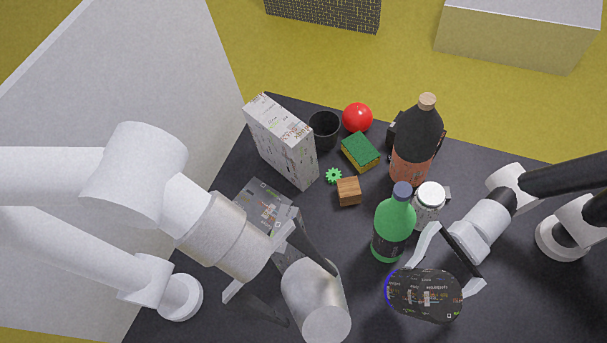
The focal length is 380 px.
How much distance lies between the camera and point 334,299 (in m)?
0.428

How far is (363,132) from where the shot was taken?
1024 mm

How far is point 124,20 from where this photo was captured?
71.9 centimetres

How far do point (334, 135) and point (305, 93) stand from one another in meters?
1.452

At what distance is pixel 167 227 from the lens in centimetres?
37.6

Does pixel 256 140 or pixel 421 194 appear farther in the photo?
pixel 256 140

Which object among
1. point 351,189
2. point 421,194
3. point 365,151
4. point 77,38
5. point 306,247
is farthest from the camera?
point 365,151

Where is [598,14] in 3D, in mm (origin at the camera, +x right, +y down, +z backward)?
(1516, -808, -1933)

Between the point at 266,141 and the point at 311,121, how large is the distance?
0.156 meters

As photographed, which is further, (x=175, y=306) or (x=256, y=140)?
(x=256, y=140)

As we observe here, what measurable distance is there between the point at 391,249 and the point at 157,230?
627 millimetres

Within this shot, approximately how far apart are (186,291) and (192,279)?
35mm

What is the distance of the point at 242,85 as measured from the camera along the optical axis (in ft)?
7.955

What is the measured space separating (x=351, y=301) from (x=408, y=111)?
42.1cm

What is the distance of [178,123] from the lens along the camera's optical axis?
0.967 meters

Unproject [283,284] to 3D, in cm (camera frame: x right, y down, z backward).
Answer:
(-2.6, 14.7, -48.7)

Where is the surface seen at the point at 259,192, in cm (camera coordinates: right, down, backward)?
(-10.7, 5.1, -91.4)

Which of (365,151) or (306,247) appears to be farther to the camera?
(365,151)

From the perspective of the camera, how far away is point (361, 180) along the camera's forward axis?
955mm

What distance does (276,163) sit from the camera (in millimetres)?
946

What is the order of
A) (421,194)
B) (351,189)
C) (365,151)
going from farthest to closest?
(365,151) → (351,189) → (421,194)

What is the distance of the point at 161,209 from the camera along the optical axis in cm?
36.4

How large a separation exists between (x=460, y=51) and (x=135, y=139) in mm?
2361
